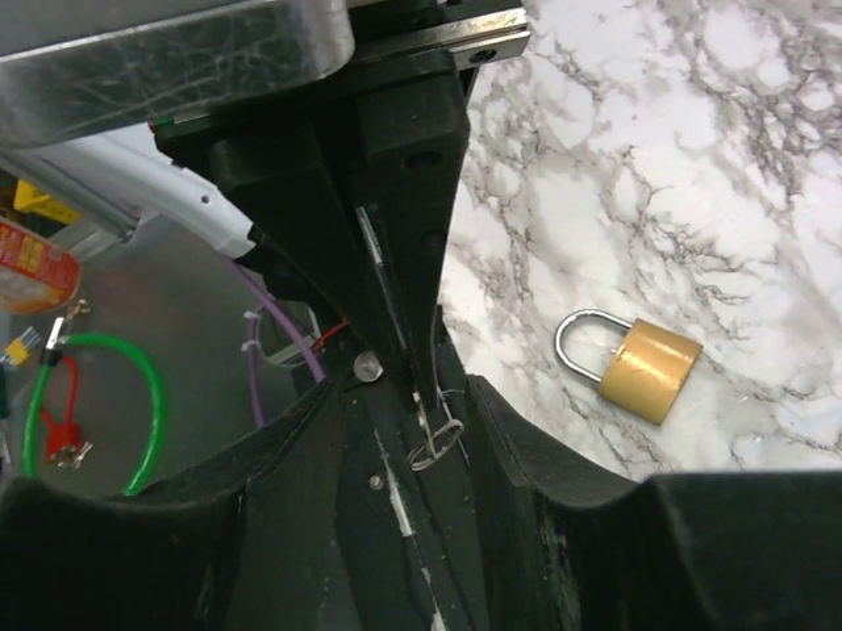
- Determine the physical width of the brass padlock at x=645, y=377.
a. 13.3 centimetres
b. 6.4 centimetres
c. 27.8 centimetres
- b. 6.4 centimetres
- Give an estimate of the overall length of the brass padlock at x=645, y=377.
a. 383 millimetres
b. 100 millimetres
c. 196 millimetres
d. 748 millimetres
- b. 100 millimetres
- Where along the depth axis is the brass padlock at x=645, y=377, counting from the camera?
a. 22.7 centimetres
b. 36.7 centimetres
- b. 36.7 centimetres
